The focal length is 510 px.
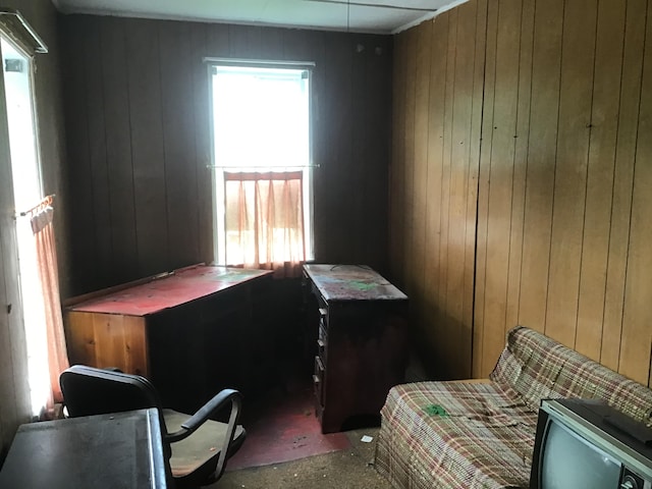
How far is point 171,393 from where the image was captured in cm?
274

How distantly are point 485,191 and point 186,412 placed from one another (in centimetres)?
205

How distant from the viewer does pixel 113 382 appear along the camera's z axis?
1696mm

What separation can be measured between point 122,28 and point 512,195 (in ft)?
8.81

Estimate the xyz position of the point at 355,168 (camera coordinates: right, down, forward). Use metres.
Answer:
(0.22, -0.58, 3.92)

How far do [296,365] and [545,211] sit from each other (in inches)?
89.1

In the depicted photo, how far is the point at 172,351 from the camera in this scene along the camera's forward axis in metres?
2.70

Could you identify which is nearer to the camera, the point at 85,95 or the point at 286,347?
the point at 85,95

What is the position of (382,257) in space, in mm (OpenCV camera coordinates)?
(450, 101, 4082)

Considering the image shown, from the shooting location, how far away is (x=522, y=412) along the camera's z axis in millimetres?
2242

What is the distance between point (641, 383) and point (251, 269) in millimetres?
2445

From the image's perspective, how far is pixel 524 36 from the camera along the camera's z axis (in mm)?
2461

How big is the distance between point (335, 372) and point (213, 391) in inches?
32.4

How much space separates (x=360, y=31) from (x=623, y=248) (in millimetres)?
2567

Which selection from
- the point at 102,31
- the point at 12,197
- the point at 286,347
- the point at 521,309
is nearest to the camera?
the point at 12,197

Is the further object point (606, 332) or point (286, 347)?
point (286, 347)

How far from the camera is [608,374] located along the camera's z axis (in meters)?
1.96

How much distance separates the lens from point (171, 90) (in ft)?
11.5

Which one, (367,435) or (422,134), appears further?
(422,134)

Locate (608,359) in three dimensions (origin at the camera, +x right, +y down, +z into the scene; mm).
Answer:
(1134, 460, 2057)

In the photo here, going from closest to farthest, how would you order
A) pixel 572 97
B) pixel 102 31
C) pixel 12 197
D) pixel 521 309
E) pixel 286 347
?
pixel 12 197 → pixel 572 97 → pixel 521 309 → pixel 102 31 → pixel 286 347

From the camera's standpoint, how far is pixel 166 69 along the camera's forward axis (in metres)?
3.49

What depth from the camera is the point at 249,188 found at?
12.2ft
